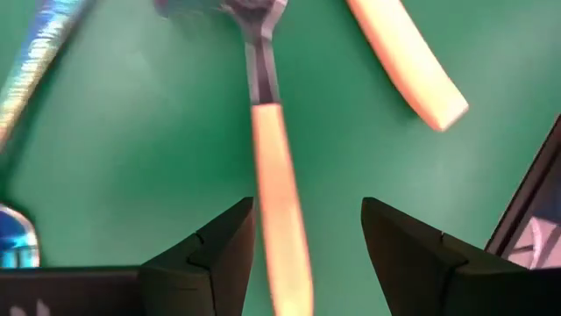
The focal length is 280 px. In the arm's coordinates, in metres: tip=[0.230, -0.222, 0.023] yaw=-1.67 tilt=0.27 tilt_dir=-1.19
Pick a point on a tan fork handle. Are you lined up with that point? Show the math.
Tan fork handle: pixel (279, 193)
Spot straight below the gripper: (304, 203)
Offset right in the image: about -0.011 m
Offset up in the image: about 0.005 m
Image right, in the arm's axes = (cos(yaw), sin(yaw)) = (cos(-1.67), sin(-1.67)) = (-0.099, -0.995)
Image up, in the arm's axes = (-sin(yaw), cos(yaw)) = (0.995, -0.099)
Move = offset right * image right + offset up * image up = -0.011 * (-0.099, -0.995) + 0.005 * (0.995, -0.099) = (0.006, 0.010) m
Target = tip + move = (0.230, -0.222) + (0.006, 0.010) = (0.236, -0.212) m
Distance to move = sqrt(0.006^2 + 0.010^2) = 0.012 m
Lined up (within 0.02 m)? 0.012 < 0.02, so yes
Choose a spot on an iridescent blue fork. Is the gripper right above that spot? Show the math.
Iridescent blue fork: pixel (39, 61)
Spot straight below the gripper: (304, 203)
Offset right in the image: about -0.092 m
Offset up in the image: about 0.055 m
Image right, in the arm's axes = (cos(yaw), sin(yaw)) = (cos(-1.67), sin(-1.67)) = (-0.099, -0.995)
Image up, in the arm's axes = (-sin(yaw), cos(yaw)) = (0.995, -0.099)
Move = offset right * image right + offset up * image up = -0.092 * (-0.099, -0.995) + 0.055 * (0.995, -0.099) = (0.064, 0.086) m
Target = tip + move = (0.230, -0.222) + (0.064, 0.086) = (0.294, -0.136) m
Distance to move = sqrt(0.064^2 + 0.086^2) = 0.107 m
Lined up (within 0.02 m)? 0.107 >= 0.02, so no
